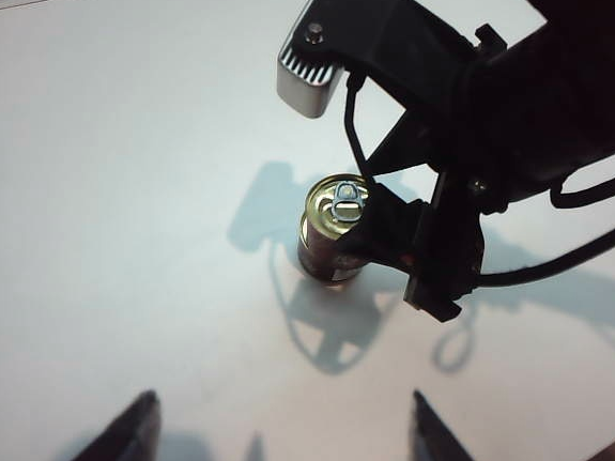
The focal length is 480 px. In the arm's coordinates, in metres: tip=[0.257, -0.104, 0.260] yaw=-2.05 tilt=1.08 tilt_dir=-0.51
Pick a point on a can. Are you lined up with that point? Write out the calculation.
Can: pixel (334, 204)
Where the gripper would land if lowered straight down: below the picture
Error right in the picture ≈ 0.020 m
Error up in the picture ≈ 0.151 m
Picture right, in the arm's axes = (cos(yaw), sin(yaw)) = (cos(-2.05), sin(-2.05)) = (-0.461, -0.887)
Picture up, in the arm's axes = (-sin(yaw), cos(yaw)) = (0.887, -0.461)
Move = error right · picture right + error up · picture up = 0.020 · (-0.461, -0.887) + 0.151 · (0.887, -0.461) = (0.125, -0.087) m
Goal = tip + move = (0.257, -0.104) + (0.125, -0.087) = (0.382, -0.191) m
Length of the move = √(0.125² + (-0.087)²) = 0.152 m
Lined up (within 0.02 m)? 0.152 ≥ 0.02, so no
